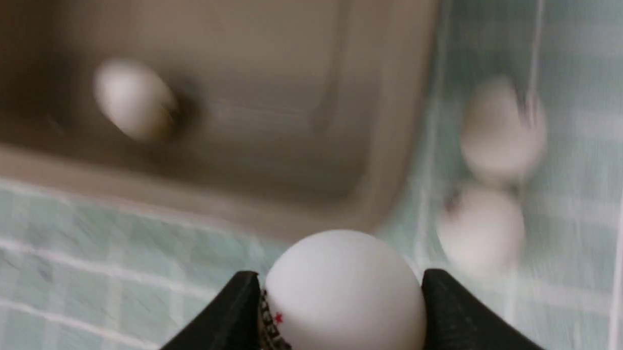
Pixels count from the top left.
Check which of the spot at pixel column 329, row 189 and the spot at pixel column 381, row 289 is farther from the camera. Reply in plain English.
The spot at pixel column 329, row 189 is more distant.

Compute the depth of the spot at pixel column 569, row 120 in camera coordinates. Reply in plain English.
21.2 centimeters, roughly.

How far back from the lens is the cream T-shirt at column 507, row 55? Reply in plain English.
This image doesn't seem to have a cream T-shirt in it.

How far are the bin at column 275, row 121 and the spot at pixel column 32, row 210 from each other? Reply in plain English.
About 18.1 centimeters.

